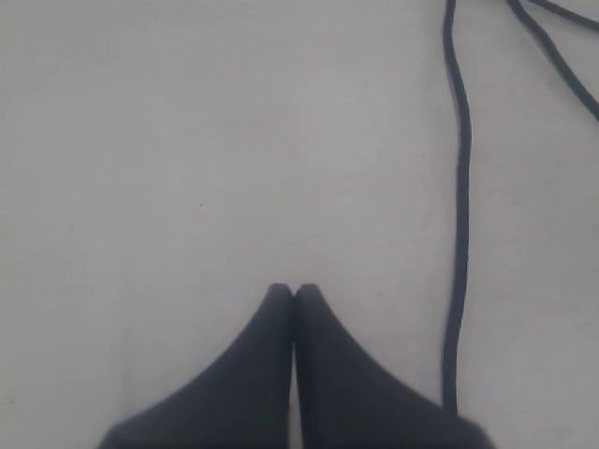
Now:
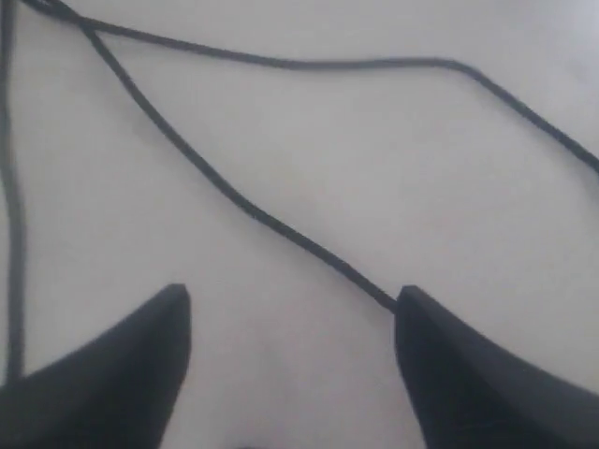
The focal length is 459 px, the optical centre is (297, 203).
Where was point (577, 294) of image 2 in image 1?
out of view
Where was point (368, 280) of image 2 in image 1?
out of view
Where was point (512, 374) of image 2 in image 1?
on the gripper
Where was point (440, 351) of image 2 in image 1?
on the gripper
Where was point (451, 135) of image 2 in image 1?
out of view
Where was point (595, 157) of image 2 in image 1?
out of view
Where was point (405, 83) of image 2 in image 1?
out of view
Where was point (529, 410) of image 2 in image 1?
on the gripper
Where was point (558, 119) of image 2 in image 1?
out of view
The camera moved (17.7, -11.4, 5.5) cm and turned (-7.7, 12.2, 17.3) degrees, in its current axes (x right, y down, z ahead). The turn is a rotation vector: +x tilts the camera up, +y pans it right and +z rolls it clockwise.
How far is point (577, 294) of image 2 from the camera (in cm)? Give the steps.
Same point in image 1: out of view, so can't triangulate
Depth by eye: about 30.7 cm
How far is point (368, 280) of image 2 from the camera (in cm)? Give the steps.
Same point in image 1: out of view, so can't triangulate
Depth by eye: about 29.0 cm
